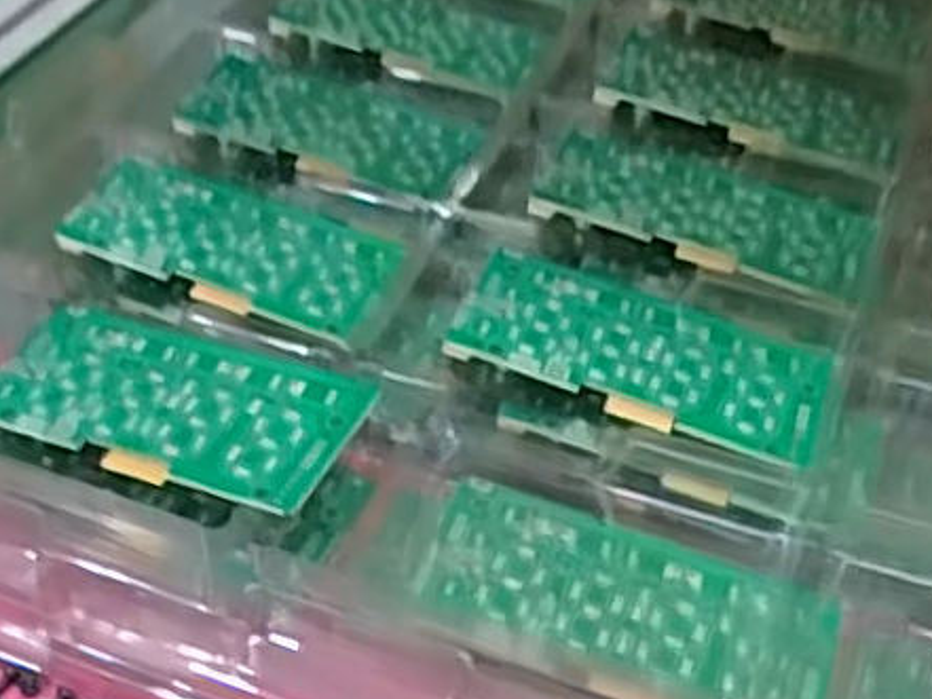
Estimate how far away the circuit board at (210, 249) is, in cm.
37.3
